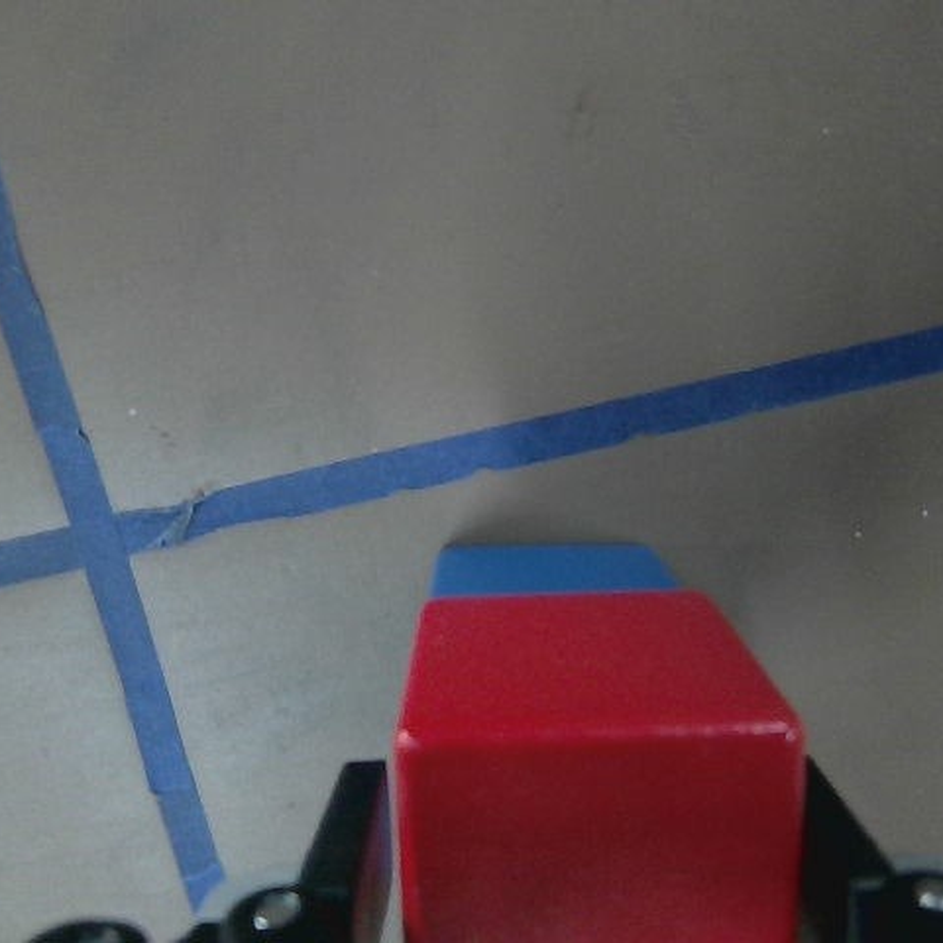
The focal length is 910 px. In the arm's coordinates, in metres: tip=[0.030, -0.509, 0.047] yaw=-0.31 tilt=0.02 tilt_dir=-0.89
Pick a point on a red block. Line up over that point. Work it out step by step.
Red block: at (596, 788)
Spot straight below the gripper: (554, 694)
Offset right in the image ≈ -0.002 m
Offset up in the image ≈ 0.025 m, after correcting for the viewing angle (in raw pixels, the point is below the landing spot)
Image right, in the arm's axes = (cos(yaw), sin(yaw)) = (cos(-0.31), sin(-0.31)) = (0.952, -0.305)
Image up, in the arm's axes = (-sin(yaw), cos(yaw)) = (0.305, 0.952)
Move = offset right × image right + offset up × image up = -0.002 × (0.952, -0.305) + 0.025 × (0.305, 0.952) = (0.006, 0.024) m
Target = tip + move = (0.030, -0.509) + (0.006, 0.024) = (0.036, -0.485) m
Distance to move = √(0.006² + 0.024²) = 0.025 m
Lined up to begin with (within 0.02 m)? 0.025 ≥ 0.02, so no
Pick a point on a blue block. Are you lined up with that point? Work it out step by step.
Blue block: at (553, 568)
Spot straight below the gripper: (554, 694)
Offset right in the image ≈ -0.001 m
Offset up in the image ≈ 0.033 m
Image right, in the arm's axes = (cos(yaw), sin(yaw)) = (cos(-0.31), sin(-0.31)) = (0.952, -0.305)
Image up, in the arm's axes = (-sin(yaw), cos(yaw)) = (0.305, 0.952)
Move = offset right × image right + offset up × image up = -0.001 × (0.952, -0.305) + 0.033 × (0.305, 0.952) = (0.009, 0.032) m
Target = tip + move = (0.030, -0.509) + (0.009, 0.032) = (0.039, -0.477) m
Distance to move = √(0.009² + 0.032²) = 0.033 m
Lined up (within 0.02 m)? 0.033 ≥ 0.02, so no
